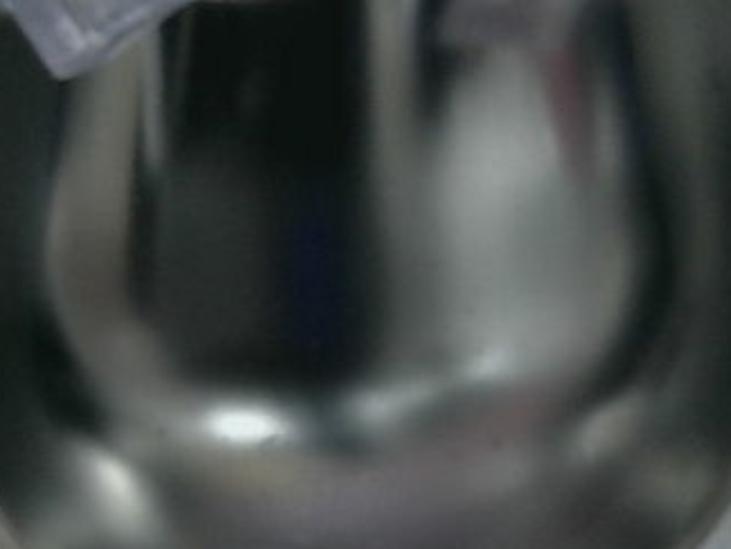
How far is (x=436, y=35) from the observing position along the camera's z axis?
0.142 meters

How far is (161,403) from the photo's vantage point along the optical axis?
0.134 meters

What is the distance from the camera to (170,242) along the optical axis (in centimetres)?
13.7

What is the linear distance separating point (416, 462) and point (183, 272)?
0.039 m

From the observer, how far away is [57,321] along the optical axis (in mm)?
134

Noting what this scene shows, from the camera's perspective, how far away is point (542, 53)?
14.6 centimetres

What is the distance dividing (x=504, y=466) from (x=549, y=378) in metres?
0.013

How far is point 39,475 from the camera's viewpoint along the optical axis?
129 mm

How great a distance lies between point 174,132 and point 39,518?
0.175 feet

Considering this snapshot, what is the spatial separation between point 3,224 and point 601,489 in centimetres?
8.6

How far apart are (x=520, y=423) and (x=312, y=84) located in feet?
0.170

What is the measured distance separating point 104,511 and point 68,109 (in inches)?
2.07

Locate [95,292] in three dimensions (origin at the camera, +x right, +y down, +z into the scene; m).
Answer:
(-0.036, 0.002, 0.135)

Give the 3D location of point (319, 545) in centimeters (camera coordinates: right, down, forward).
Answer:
(-0.6, 3.4, 12.8)

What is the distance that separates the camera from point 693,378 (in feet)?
0.487

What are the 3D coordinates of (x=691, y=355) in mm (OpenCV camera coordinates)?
(44, 11, 148)

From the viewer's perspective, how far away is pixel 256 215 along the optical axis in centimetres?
13.8

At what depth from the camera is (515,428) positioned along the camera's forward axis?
137 mm
